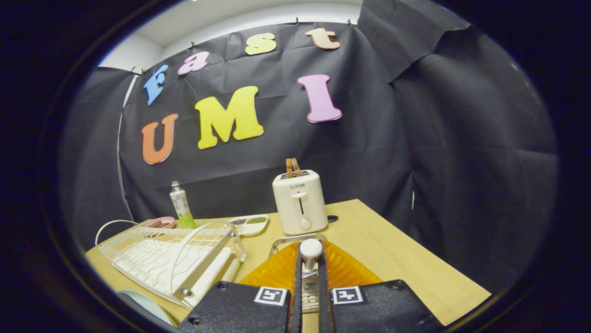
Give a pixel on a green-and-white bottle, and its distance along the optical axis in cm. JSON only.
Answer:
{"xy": [181, 206], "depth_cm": 49.4}

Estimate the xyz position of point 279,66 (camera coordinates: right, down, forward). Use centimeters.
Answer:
(-10.1, -61.2, 74.0)

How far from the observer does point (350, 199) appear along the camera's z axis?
28.54 inches

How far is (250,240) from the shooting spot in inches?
15.66

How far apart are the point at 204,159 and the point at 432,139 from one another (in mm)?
1028

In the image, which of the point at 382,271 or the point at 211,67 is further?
the point at 211,67

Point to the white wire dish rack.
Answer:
(165, 253)

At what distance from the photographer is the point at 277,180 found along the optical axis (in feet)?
1.366

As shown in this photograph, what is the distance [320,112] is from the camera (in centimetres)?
73.1

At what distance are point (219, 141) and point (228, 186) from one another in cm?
24.8

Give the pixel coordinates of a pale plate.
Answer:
[142, 304]

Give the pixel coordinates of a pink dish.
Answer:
[160, 223]

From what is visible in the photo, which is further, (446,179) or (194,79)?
(194,79)

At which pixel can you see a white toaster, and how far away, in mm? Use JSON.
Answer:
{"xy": [299, 203], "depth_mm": 380}

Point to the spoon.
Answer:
[311, 249]

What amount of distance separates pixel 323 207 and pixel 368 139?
0.503m

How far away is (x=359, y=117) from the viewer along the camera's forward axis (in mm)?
730

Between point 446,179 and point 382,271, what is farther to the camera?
point 446,179

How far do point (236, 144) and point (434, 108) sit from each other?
87.1cm

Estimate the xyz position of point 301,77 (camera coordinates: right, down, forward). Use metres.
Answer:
(0.019, -0.519, 0.739)

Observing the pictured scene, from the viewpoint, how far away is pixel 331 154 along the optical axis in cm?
73.3

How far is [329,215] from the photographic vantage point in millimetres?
465

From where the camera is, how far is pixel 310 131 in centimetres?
73.4
